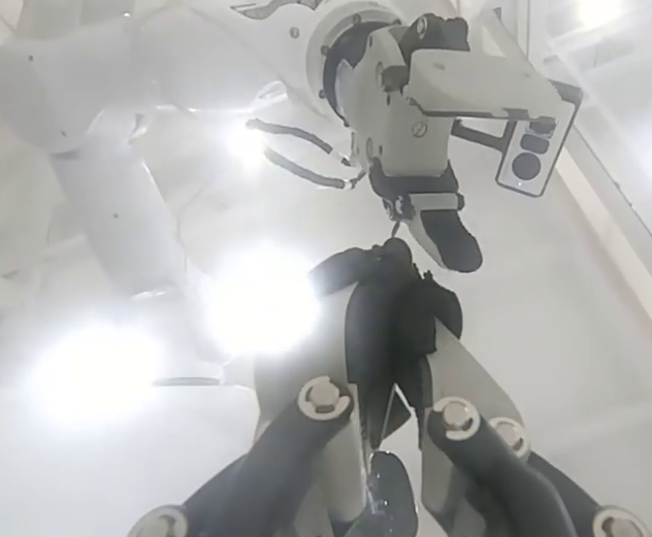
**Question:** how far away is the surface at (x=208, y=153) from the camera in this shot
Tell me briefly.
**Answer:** Depth: 586.1 centimeters.

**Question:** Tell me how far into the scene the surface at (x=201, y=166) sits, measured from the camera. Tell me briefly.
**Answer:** Estimated at 584.3 centimeters.

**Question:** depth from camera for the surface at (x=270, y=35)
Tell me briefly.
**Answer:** That's 32.9 centimeters.

